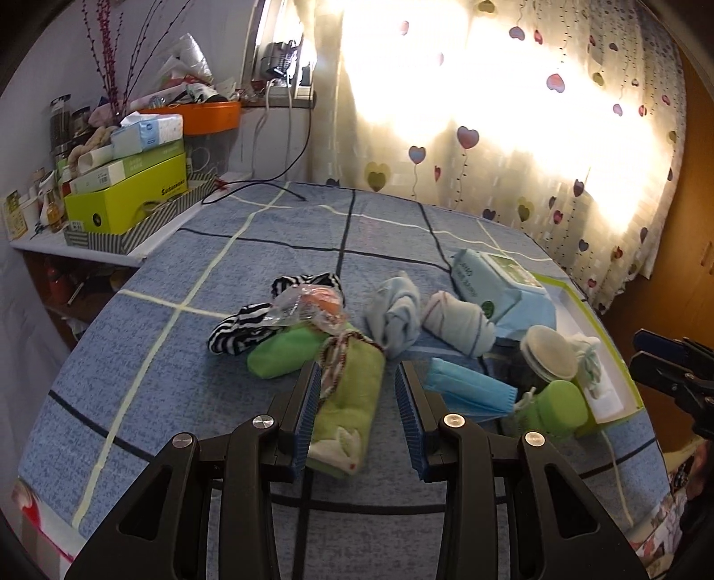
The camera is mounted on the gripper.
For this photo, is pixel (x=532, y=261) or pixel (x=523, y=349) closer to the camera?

pixel (x=523, y=349)

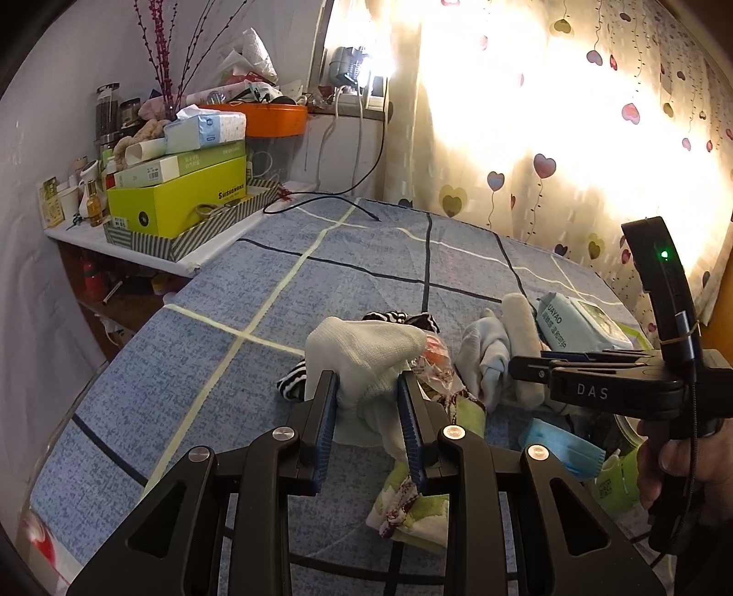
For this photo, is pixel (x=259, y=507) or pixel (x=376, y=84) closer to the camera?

pixel (x=259, y=507)

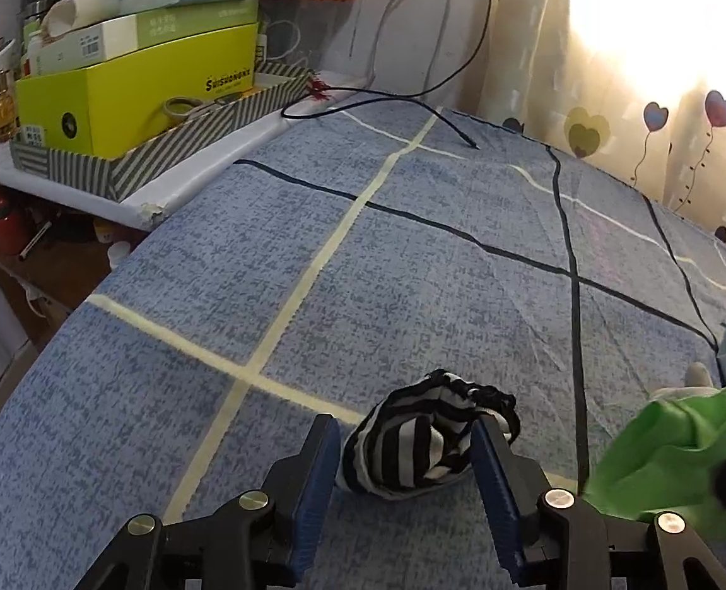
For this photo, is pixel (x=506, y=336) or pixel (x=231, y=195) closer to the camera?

pixel (x=506, y=336)

